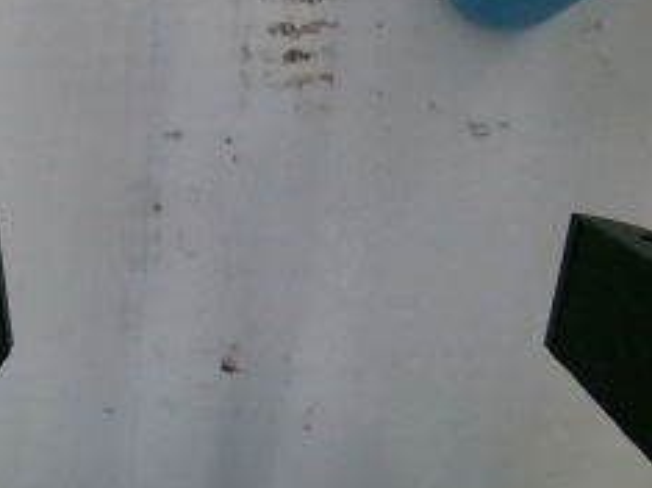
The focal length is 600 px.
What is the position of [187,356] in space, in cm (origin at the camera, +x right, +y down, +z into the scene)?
(-6.1, 4.9, 26.0)

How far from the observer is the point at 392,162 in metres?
0.257

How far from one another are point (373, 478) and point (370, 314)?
7.2 cm

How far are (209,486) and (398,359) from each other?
101mm

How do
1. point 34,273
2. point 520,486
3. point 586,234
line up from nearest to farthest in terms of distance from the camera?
1. point 586,234
2. point 34,273
3. point 520,486

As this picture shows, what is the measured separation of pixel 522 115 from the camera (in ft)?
0.850

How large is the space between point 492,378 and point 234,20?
0.608ft

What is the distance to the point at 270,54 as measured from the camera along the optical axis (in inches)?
9.82

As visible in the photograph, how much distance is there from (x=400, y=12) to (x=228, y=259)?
0.124m

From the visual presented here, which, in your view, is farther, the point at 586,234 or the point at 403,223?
the point at 403,223

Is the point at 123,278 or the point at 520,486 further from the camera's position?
the point at 520,486

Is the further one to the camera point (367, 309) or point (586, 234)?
point (367, 309)

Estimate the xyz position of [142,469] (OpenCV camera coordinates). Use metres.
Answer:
(-0.082, 0.102, 0.263)

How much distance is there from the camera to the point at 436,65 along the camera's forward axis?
25.5 cm

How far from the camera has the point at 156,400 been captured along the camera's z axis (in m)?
0.261

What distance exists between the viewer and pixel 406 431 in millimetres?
269

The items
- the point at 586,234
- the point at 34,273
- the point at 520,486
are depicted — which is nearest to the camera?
the point at 586,234

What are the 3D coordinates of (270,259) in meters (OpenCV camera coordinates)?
(-0.025, 0.006, 0.258)

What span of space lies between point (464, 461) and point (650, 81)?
0.173 metres

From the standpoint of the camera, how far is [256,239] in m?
0.257

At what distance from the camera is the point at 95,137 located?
9.74 inches

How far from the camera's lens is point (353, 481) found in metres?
0.270

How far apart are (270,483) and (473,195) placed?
5.97 inches
